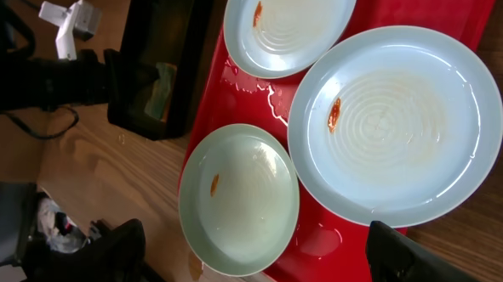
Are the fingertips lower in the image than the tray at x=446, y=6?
yes

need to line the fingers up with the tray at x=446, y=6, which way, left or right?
right

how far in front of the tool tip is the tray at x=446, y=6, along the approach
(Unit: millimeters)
approx. 209 mm

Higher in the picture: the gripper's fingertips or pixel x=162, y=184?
pixel x=162, y=184

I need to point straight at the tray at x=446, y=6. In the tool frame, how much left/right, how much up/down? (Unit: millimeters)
right: 176 mm, up: 72 mm

